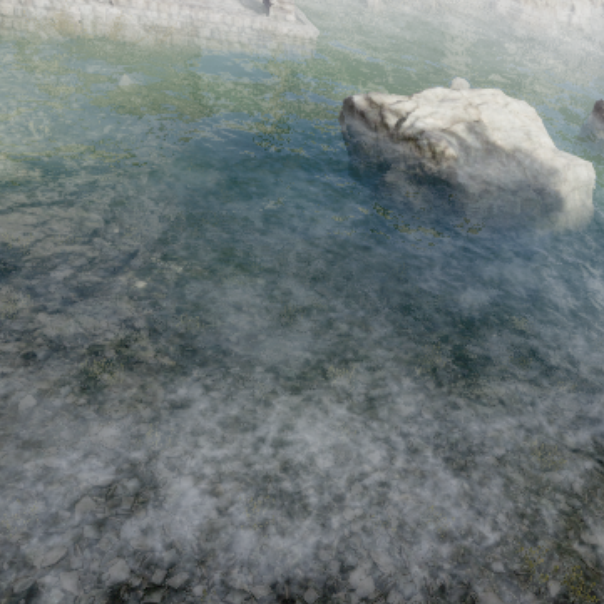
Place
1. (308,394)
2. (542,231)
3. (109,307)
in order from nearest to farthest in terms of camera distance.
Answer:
(308,394)
(109,307)
(542,231)

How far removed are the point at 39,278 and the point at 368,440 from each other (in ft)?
18.2

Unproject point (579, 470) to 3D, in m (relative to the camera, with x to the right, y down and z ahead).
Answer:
(3.87, 2.35, 6.95)

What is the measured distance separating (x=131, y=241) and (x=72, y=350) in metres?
2.62

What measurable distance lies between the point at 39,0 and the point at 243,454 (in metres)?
13.0

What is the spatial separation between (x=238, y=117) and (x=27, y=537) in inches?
423

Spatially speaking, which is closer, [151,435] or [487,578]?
[487,578]

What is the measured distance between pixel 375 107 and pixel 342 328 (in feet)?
20.5

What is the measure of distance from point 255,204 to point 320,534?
7.10m

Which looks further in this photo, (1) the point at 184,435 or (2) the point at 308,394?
(2) the point at 308,394

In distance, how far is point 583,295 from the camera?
10.8m

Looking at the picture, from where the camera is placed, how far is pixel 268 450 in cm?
677

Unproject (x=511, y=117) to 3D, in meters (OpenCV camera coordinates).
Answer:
(5.50, -4.80, 13.47)

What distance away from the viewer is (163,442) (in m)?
6.73

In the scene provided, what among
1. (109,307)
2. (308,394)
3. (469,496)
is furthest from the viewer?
(109,307)

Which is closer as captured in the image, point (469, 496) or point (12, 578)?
point (12, 578)

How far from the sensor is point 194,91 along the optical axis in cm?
1426

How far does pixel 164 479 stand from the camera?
6.25 m

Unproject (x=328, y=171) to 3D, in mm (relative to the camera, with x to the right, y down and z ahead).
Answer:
(701, -3074, 12740)

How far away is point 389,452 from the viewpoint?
272 inches

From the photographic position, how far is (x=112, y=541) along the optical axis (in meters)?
5.65

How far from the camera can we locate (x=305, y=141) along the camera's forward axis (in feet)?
44.6

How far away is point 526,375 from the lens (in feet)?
28.0
